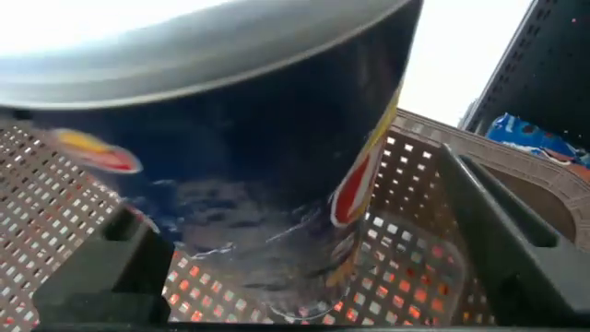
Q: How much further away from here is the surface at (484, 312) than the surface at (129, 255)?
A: 3.7 inches
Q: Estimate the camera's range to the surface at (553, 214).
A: 5.9 inches
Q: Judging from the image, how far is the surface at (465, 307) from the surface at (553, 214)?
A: 2.9 inches
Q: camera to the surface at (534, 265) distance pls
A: 2.9 inches
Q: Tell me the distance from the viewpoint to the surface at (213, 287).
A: 8.3 inches
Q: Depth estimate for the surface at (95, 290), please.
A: 2.7 inches
